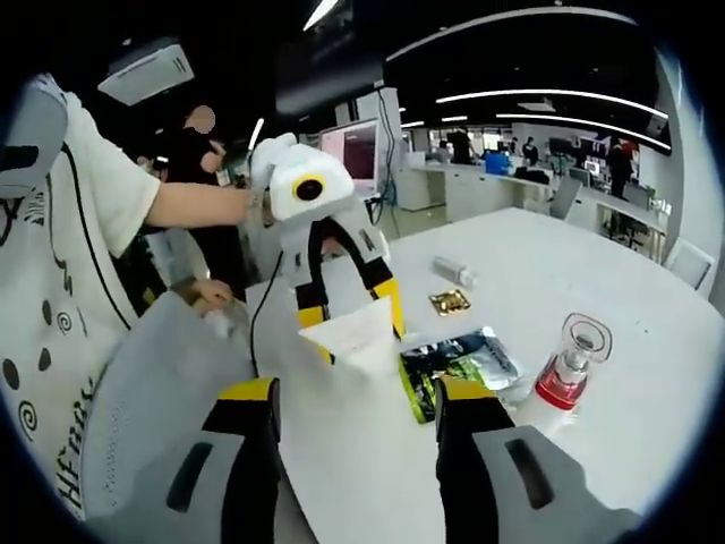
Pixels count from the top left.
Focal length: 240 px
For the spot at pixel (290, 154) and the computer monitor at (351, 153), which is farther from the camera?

the computer monitor at (351, 153)

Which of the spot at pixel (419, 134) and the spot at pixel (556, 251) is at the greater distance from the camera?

the spot at pixel (419, 134)

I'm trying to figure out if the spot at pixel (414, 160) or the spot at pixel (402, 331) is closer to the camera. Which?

the spot at pixel (402, 331)

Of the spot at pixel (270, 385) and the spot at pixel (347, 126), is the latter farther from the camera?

yes

